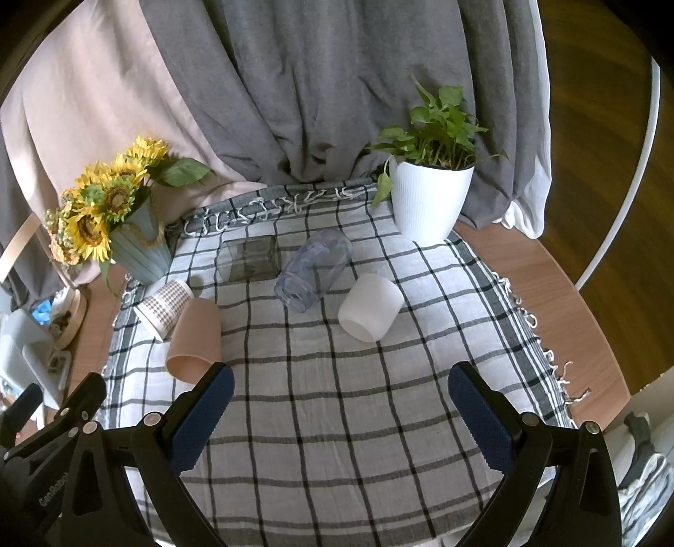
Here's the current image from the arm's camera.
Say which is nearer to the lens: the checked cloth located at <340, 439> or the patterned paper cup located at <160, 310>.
the checked cloth
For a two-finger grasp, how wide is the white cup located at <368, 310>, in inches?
approximately 2.5 inches
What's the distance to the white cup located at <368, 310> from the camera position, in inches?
approximately 11.5 inches
